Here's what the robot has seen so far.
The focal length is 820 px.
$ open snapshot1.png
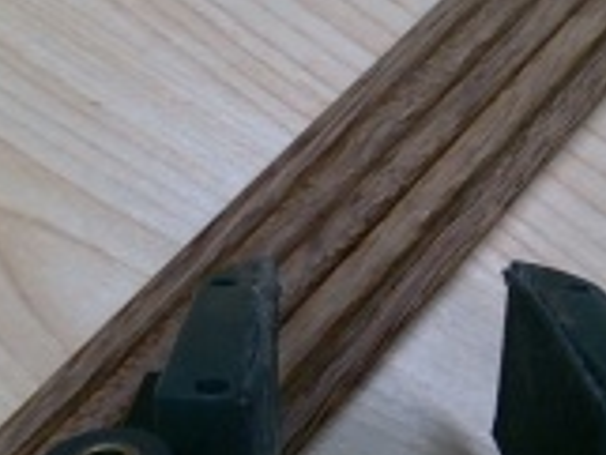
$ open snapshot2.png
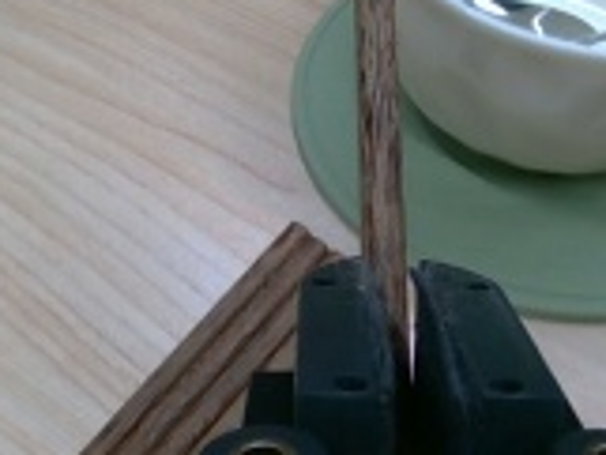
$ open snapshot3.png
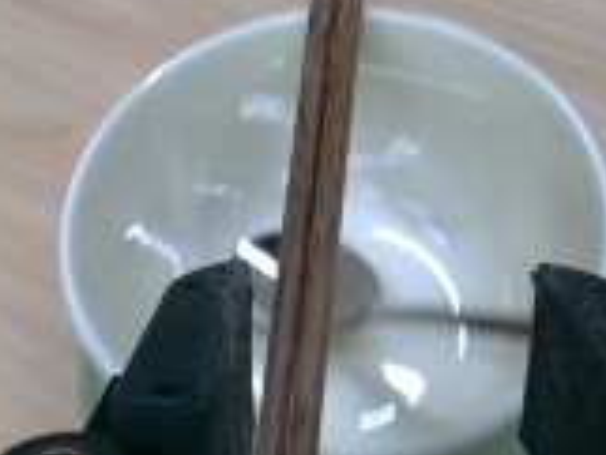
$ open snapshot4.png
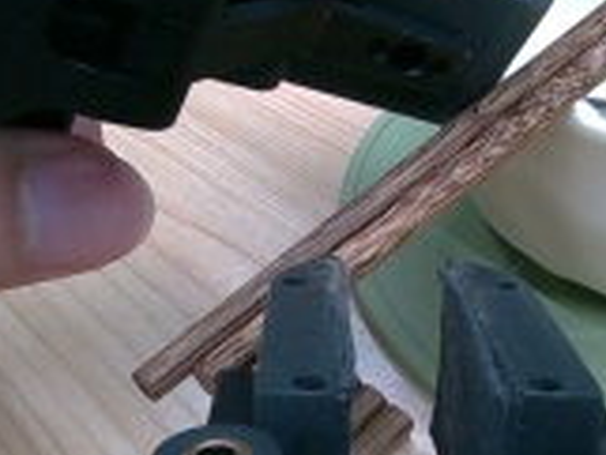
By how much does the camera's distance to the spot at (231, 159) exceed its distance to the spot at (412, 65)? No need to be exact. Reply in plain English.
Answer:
The spot at (231, 159) is farther by 136 mm.
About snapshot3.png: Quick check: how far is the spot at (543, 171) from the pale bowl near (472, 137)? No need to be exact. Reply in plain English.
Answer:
Close to 25 mm.
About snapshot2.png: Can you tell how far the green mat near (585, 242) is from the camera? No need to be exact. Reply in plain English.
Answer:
Estimated at 225 mm.
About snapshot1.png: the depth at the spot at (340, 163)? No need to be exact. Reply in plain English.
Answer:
Somewhere near 135 mm.
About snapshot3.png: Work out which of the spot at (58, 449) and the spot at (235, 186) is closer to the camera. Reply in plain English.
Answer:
Going with the spot at (58, 449).
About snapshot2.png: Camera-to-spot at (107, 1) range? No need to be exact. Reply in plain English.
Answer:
I'd estimate 296 mm.
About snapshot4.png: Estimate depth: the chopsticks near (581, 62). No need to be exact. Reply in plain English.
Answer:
Somewhere near 137 mm.
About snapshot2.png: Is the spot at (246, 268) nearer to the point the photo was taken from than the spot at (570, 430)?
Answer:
no
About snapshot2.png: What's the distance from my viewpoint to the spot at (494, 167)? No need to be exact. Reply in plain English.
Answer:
Depth: 242 mm.
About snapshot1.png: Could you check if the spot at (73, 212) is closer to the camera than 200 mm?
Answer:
yes
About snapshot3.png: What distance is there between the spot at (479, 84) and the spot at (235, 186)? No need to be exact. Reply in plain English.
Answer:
That's roughly 74 mm.
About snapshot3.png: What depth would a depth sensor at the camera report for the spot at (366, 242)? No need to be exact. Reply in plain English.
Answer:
238 mm or so.
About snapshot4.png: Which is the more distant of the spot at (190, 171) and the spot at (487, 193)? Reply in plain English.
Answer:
Probably the spot at (190, 171).
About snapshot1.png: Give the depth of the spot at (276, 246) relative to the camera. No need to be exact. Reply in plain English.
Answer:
I'd estimate 126 mm.
